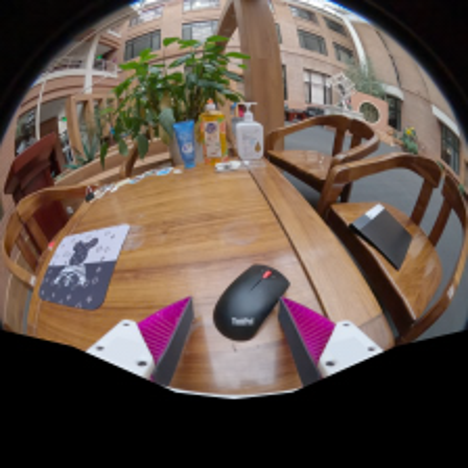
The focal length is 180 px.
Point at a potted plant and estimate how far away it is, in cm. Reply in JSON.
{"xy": [157, 97], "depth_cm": 71.2}
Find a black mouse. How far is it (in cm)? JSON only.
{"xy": [245, 306], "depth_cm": 17.4}
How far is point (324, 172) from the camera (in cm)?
88.8
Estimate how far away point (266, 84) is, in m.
1.192
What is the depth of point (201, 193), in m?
0.423
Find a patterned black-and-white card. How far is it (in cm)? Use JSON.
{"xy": [84, 278], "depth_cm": 23.2}
